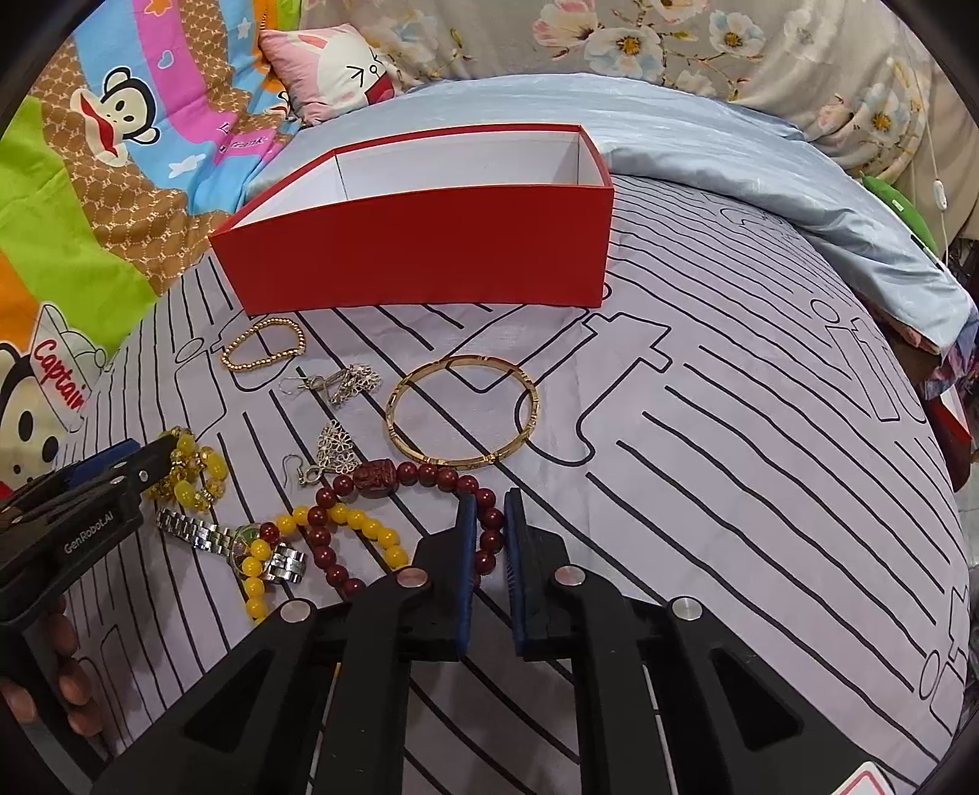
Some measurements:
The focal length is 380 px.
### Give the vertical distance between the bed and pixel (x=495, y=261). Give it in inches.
1

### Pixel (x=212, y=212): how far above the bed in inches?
1

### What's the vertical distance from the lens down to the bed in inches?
5

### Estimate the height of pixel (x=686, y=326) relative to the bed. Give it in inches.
0

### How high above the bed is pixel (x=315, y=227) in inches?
2

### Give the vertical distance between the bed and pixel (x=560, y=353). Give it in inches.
0

